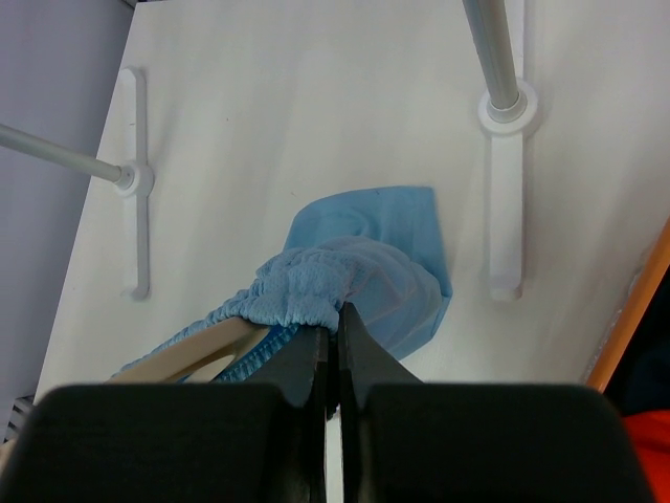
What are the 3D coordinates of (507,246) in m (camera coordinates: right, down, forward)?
(0.158, -0.009, 0.385)

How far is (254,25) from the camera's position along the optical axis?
1.885ft

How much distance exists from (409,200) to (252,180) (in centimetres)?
21.8

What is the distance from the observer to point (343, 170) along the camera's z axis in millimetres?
490

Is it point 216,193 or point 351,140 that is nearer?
point 351,140

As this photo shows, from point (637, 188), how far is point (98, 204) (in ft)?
2.387

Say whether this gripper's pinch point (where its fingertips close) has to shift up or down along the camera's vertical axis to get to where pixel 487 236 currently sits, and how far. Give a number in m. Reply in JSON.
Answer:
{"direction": "up", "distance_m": 0.039}

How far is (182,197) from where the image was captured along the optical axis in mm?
593

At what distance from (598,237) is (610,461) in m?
0.408

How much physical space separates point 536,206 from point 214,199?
405mm

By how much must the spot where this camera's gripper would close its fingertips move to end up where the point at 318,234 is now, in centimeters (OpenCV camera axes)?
(-2.3, -4.5, 34.2)

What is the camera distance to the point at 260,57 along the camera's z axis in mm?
563

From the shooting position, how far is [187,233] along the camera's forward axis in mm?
580

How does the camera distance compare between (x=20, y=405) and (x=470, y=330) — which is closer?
(x=470, y=330)

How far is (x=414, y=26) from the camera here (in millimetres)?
474

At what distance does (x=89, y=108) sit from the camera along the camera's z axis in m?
0.691

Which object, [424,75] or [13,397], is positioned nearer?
[424,75]

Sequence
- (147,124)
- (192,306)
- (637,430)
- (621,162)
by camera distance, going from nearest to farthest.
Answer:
(637,430) < (621,162) < (192,306) < (147,124)

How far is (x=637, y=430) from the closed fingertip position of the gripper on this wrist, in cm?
23.2

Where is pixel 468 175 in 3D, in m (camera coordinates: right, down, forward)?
(0.135, -0.084, 0.429)

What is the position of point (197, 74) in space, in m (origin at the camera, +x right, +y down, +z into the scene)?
(-0.212, -0.271, 0.609)

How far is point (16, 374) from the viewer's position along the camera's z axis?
2.262 ft

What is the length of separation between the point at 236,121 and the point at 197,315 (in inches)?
10.76

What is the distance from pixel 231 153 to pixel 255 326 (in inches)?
19.01

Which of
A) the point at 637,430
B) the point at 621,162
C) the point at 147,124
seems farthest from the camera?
the point at 147,124

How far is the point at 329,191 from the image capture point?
1.624 feet

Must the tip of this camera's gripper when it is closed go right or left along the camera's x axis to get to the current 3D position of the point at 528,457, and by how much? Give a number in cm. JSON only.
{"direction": "right", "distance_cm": 1.6}
